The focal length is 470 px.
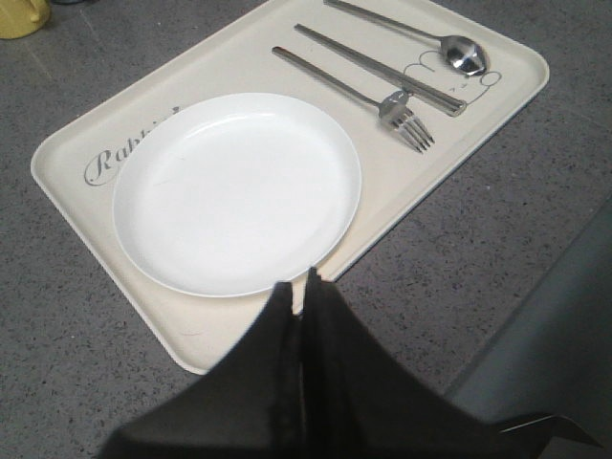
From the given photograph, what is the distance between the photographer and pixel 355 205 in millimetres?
332

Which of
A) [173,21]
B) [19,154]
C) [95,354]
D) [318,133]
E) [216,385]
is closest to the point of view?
[216,385]

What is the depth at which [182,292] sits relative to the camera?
0.31 meters

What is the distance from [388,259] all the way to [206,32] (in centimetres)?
31.3

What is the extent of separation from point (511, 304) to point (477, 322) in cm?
2.5

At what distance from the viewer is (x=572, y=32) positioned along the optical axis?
43.1cm

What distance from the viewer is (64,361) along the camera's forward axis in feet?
0.99

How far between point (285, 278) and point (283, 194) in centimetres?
7.1

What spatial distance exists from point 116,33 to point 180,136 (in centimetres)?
18.7

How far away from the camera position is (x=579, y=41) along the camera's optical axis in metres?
0.42

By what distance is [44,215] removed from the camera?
1.219ft

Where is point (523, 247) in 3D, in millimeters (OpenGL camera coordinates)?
(146, -26, -319)

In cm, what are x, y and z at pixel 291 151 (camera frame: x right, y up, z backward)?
(-1.3, 4.6, -37.8)

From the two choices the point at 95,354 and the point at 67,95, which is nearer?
the point at 95,354

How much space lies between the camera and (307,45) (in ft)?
1.49

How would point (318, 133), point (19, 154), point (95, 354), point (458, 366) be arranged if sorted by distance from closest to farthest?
1. point (458, 366)
2. point (95, 354)
3. point (318, 133)
4. point (19, 154)

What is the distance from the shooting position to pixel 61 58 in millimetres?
480

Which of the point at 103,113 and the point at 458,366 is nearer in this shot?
the point at 458,366

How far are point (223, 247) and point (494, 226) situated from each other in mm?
192

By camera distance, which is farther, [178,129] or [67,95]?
[67,95]

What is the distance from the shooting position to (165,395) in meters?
0.28

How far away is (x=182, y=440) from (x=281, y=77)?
0.41 m

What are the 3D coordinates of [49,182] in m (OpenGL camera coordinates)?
(-0.209, 0.021, -0.384)
